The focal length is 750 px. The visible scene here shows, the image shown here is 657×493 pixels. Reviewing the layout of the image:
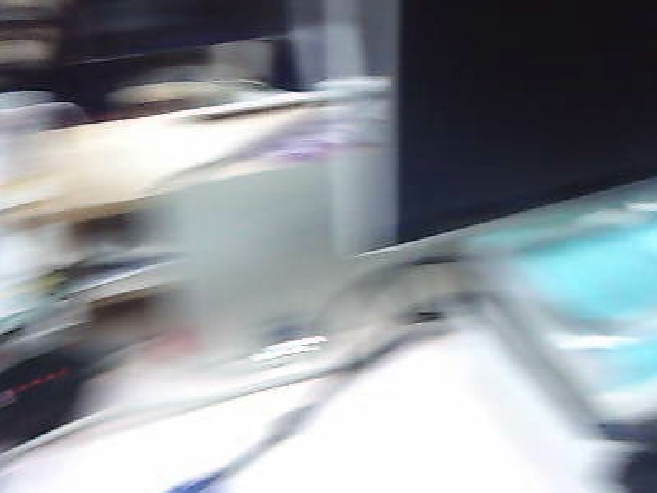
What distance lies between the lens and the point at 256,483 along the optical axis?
511mm

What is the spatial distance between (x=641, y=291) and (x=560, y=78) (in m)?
0.181

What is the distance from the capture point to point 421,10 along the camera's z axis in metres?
0.366

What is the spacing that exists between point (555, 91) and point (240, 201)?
25.8 cm

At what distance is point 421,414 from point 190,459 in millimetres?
175

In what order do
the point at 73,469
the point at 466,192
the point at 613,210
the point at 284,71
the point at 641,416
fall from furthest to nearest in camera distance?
the point at 284,71 > the point at 613,210 > the point at 73,469 > the point at 641,416 > the point at 466,192

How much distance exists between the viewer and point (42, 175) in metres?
0.676

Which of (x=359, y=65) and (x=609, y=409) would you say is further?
(x=609, y=409)

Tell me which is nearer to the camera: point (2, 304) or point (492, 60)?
point (492, 60)

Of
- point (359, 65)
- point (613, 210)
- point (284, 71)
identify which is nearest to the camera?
point (359, 65)

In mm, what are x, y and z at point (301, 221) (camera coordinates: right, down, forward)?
(-22, -20, 600)

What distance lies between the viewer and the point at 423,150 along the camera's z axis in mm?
400

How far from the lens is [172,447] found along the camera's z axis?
550mm

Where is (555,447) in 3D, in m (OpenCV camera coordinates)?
(0.157, 0.139, 0.505)

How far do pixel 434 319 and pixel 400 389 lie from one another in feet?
0.301

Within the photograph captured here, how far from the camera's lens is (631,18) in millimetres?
406

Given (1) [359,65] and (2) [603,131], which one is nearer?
(1) [359,65]

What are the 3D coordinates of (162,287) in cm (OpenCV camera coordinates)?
(-14.2, 3.6, 64.8)

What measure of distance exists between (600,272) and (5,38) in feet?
1.686

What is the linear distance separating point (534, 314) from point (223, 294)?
0.250 meters

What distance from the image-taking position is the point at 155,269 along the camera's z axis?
64.3 centimetres

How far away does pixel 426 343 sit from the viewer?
25.10 inches

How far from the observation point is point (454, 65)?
0.385 metres
